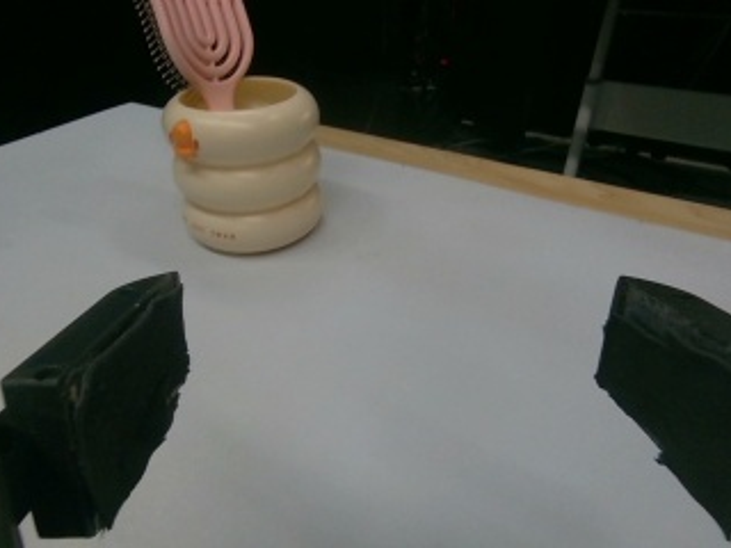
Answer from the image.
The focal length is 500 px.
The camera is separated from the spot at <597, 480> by 21 cm.
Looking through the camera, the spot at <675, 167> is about 184 cm away.
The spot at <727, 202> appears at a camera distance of 164 cm.
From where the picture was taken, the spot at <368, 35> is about 152 cm away.
